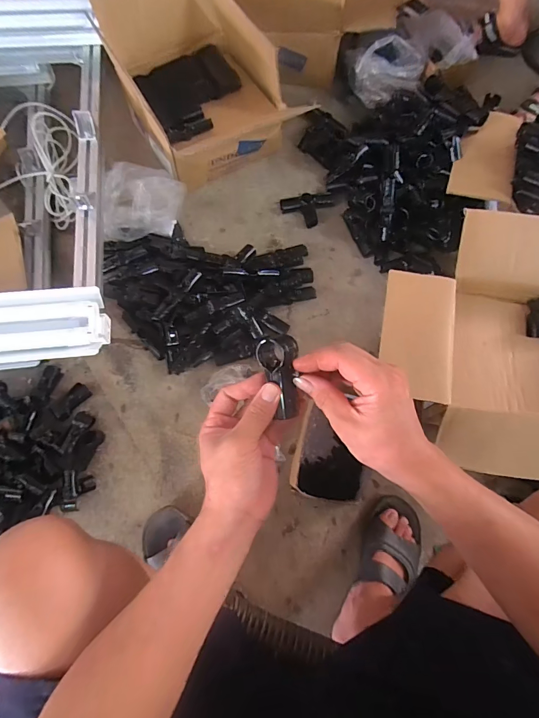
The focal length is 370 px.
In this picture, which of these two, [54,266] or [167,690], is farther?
[54,266]

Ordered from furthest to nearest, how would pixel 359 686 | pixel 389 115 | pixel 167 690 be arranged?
pixel 389 115 > pixel 359 686 > pixel 167 690

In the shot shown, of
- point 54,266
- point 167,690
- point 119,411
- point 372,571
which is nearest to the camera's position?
point 167,690

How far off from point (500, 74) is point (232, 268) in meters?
1.200

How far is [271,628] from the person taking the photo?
1.668 feet

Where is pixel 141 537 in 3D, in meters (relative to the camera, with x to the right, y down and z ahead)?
(-0.246, 0.344, 0.714)

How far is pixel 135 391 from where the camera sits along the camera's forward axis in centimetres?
80.0

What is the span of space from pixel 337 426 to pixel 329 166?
865 mm

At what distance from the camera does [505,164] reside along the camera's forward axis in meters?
0.854

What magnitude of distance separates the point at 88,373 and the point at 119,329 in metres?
0.115

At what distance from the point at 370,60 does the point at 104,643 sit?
1330 mm

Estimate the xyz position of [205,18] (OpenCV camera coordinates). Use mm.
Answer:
(-161, -864, 942)

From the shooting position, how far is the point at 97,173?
0.825 m

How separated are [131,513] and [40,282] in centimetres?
54.1

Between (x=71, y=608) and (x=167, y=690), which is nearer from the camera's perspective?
(x=167, y=690)

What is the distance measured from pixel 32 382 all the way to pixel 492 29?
66.01 inches

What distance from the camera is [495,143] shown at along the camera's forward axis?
2.852 feet

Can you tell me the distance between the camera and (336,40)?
102.5 centimetres

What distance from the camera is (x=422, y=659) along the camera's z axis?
15.90 inches

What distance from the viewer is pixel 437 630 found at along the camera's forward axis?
1.379 feet

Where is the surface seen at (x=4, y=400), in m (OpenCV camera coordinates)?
(-0.540, 0.085, 0.757)

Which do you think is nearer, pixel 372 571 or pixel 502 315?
pixel 372 571

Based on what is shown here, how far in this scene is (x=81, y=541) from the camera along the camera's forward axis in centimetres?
37.1
